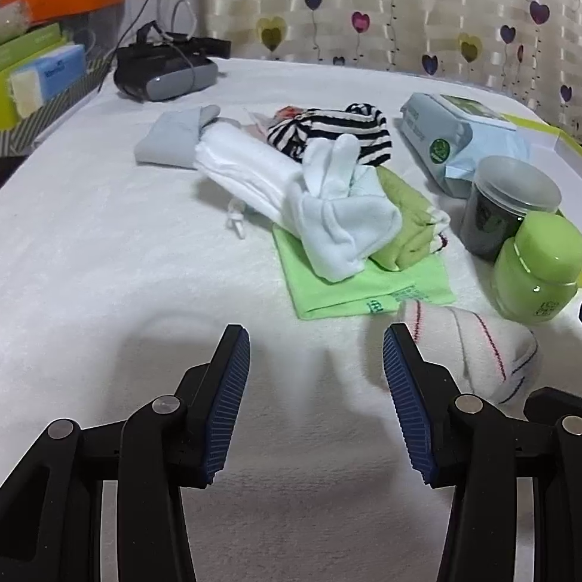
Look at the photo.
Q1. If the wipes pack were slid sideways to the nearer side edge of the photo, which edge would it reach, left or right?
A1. right

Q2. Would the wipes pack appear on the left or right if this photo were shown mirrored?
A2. left

